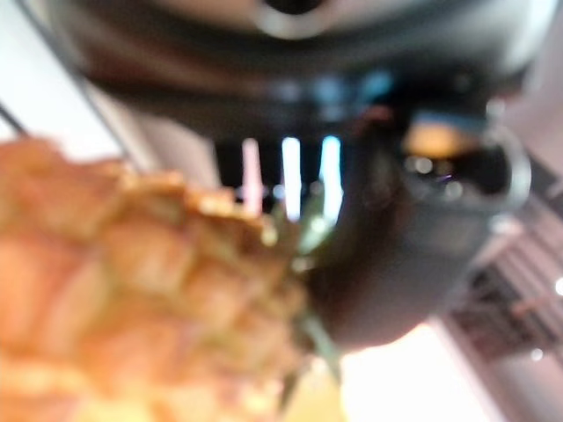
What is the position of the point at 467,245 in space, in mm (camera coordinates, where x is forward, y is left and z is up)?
(85, -55, -8)

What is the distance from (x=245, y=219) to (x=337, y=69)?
0.058 metres

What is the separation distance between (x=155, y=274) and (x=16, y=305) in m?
0.039

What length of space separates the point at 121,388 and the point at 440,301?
9.9 cm

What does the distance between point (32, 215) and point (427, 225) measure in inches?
4.76

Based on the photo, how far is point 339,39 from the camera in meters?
0.044

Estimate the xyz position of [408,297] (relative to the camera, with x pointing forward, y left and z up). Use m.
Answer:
(0.097, -0.042, -0.028)

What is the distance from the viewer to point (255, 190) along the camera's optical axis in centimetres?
9.3

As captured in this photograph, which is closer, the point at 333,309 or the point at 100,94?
the point at 100,94

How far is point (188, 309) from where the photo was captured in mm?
77

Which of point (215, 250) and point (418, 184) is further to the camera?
point (215, 250)

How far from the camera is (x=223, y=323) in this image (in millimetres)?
84

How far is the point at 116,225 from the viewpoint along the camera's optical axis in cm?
8.9

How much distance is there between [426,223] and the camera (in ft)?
0.221

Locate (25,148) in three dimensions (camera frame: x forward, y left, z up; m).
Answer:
(0.092, 0.094, 0.026)

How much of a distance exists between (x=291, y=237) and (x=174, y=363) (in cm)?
5.1

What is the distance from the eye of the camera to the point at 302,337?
106mm

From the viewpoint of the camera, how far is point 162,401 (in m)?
0.071

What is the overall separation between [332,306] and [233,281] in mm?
34

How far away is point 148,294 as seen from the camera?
7.6cm

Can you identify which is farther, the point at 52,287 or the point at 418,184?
the point at 52,287
